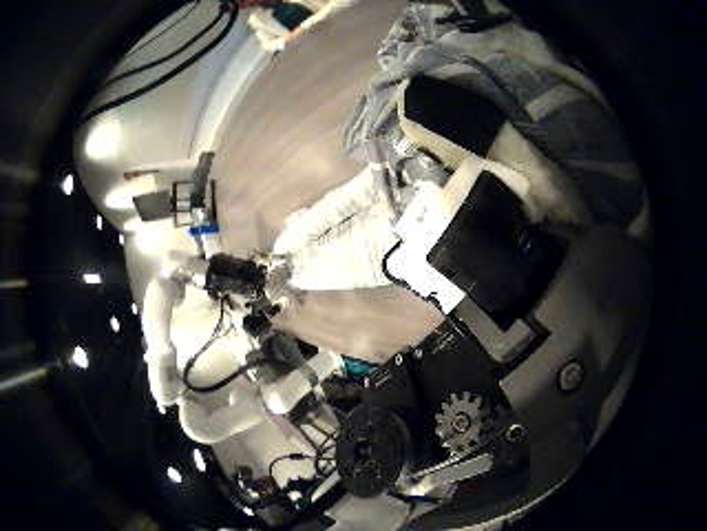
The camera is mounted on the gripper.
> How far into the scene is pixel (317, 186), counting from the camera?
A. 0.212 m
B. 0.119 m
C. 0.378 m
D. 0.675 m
C
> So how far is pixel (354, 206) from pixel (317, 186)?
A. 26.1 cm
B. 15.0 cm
B
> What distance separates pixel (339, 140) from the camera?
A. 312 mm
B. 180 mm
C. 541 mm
A
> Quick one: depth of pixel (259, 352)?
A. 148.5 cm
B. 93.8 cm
A
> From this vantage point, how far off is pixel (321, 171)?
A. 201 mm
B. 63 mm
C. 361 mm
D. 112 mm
C
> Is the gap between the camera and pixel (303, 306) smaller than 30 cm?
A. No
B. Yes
A
